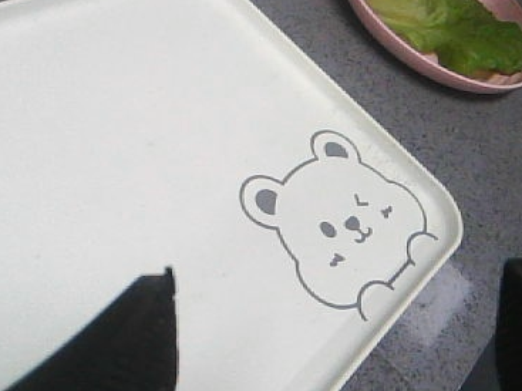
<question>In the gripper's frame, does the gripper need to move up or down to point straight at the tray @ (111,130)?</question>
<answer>Down.</answer>
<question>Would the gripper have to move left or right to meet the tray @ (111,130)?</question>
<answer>Left.</answer>
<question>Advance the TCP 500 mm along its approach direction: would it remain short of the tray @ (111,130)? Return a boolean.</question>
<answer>False</answer>
